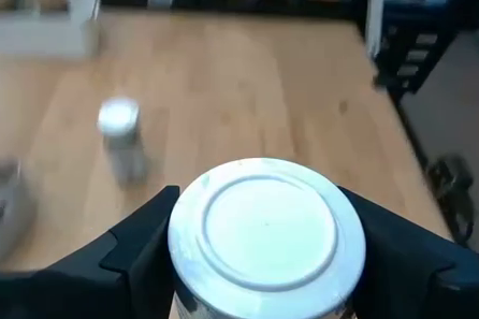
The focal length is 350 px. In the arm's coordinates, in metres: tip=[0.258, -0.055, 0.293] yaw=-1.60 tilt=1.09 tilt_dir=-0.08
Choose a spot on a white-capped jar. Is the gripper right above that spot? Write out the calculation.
White-capped jar: at (252, 240)
Going straight down, the gripper lands at: (252, 208)
Error right in the picture ≈ -0.005 m
Error up in the picture ≈ -0.024 m
Picture right, in the arm's axes = (cos(yaw), sin(yaw)) = (cos(-1.60), sin(-1.60)) = (-0.029, -1.000)
Picture up, in the arm's axes = (-sin(yaw), cos(yaw)) = (1.000, -0.029)
Move = error right * picture right + error up * picture up = -0.005 * (-0.029, -1.000) + (-0.024) * (1.000, -0.029) = (-0.024, 0.006) m
Goal = tip + move = (0.258, -0.055) + (-0.024, 0.006) = (0.234, -0.049) m
Length of the move = sqrt((-0.024)^2 + 0.006^2) = 0.025 m
Lined up (within 0.02 m)? 0.025 >= 0.02, so no
